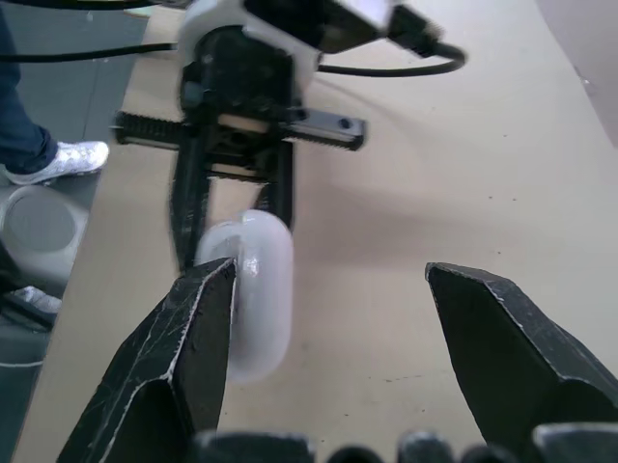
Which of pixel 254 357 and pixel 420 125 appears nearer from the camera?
pixel 254 357

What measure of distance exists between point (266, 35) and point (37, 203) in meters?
0.306

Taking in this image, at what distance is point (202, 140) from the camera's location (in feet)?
0.492

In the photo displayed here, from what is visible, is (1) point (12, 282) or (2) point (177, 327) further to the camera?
(1) point (12, 282)

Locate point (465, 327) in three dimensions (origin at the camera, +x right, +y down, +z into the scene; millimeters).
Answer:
(34, 21, 84)

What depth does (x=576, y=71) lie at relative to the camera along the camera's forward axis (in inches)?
13.47

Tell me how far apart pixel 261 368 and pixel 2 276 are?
1.095 feet

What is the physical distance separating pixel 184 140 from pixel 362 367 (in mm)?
135

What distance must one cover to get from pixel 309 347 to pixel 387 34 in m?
0.144

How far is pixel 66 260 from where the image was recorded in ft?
1.139

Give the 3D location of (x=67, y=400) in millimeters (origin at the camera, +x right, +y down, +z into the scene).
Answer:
(-107, 73, 163)

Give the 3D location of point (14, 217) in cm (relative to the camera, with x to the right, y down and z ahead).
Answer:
(-25.4, -1.4, 32.0)

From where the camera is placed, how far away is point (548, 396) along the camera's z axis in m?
0.060

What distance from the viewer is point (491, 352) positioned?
0.241ft

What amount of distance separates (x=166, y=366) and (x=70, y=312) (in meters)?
0.154

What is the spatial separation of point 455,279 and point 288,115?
9.0cm

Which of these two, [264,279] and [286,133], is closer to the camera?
[264,279]

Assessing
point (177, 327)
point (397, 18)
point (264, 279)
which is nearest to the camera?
point (177, 327)

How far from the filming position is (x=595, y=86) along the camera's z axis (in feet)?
1.099

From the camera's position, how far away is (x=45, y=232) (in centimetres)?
33.9

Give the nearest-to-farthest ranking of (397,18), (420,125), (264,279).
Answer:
(264,279)
(397,18)
(420,125)

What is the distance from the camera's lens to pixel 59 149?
3.153 ft

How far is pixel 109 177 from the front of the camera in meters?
0.221
